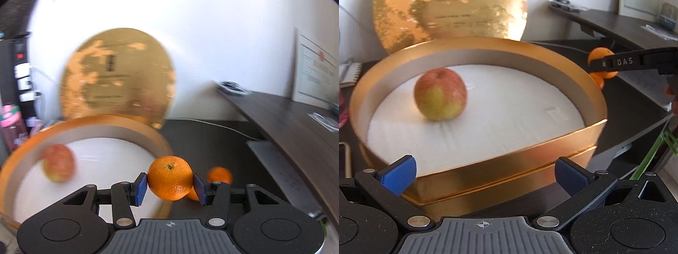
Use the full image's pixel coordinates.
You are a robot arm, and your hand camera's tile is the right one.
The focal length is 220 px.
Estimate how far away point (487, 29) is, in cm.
47.5
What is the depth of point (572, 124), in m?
0.330
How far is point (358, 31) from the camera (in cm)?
47.3
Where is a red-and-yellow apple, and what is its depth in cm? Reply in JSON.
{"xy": [440, 94], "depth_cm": 28.5}
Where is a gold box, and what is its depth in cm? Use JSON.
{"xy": [540, 161], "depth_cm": 21.5}
